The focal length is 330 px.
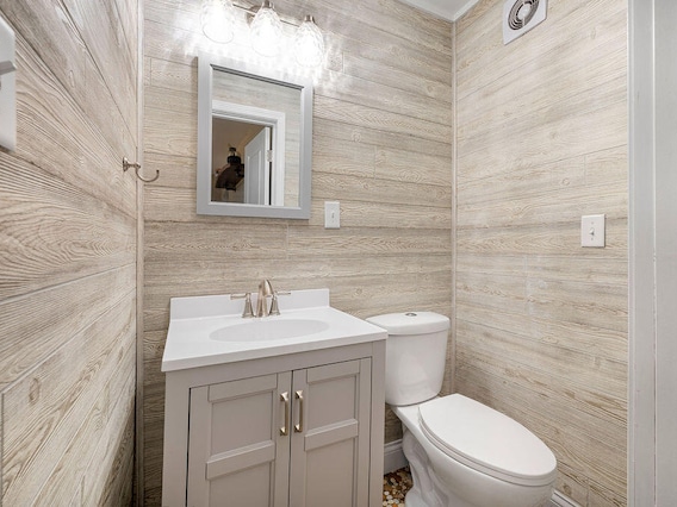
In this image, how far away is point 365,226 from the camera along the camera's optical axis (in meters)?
1.62

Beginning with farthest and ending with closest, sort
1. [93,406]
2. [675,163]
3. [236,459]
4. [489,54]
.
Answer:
[489,54]
[236,459]
[675,163]
[93,406]

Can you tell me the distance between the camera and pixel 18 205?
1.13 feet

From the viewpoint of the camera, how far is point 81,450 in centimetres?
56

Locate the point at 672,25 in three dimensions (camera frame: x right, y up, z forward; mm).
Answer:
(778, 531, 759)

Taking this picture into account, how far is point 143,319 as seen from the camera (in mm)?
1208

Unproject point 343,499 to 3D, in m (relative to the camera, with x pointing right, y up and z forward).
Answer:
(0.02, -0.81, 1.09)

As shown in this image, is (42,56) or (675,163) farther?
(675,163)

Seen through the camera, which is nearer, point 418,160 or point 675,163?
point 675,163

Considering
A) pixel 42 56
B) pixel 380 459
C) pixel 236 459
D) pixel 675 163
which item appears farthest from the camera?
pixel 380 459

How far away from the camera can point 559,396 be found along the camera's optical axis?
133 cm

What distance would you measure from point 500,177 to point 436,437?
3.88 ft

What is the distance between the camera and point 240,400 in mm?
934

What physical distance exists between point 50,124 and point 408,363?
1391mm

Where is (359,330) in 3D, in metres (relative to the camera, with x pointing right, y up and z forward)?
(0.07, -0.27, 1.14)

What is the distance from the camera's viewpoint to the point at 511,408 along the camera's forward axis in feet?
4.96

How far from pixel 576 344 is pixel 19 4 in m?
1.67

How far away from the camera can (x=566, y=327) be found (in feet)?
4.26

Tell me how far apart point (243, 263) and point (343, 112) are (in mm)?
851

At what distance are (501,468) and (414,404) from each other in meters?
0.54

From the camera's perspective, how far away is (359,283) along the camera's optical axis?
63.4 inches

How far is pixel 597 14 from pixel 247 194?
1485mm

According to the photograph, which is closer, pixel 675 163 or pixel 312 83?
pixel 675 163
